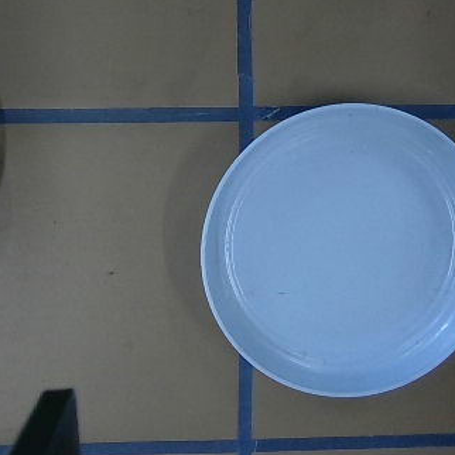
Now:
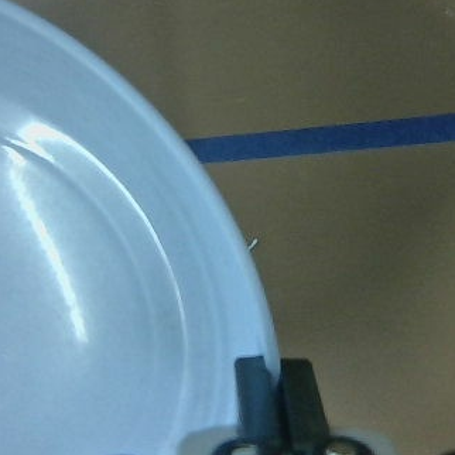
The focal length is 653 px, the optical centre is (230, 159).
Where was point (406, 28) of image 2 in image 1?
out of view
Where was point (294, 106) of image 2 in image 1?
[452, 92]
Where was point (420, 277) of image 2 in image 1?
out of view
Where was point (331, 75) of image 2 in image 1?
out of view
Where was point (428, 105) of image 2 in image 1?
out of view
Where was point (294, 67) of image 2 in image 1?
out of view
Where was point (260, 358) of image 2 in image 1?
on the gripper
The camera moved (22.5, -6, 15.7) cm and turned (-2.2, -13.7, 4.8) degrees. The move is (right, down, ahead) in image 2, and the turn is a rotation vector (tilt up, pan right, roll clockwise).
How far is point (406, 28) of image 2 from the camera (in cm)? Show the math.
Match in image 1: out of view, so can't triangulate
Depth by eye ≈ 22.9 cm
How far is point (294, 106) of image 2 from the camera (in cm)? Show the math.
Match in image 1: (452, 92)
Lens distortion: small
Without the rotation = (452, 92) rotated by (2.2, 13.7, -4.8) degrees = (639, 29)
Shift in x = 639 - 294 = 345 px
Pixels from centre = 639 - 230 = 409 px
Depth = (focal length * move right - pixels from centre * move ahead) / shift = (653 * 22.5 - 409 * 15.7) / 345 = (14692.5 - 6421.3) / 345 = 8271.2 / 345 = 24.0 cm
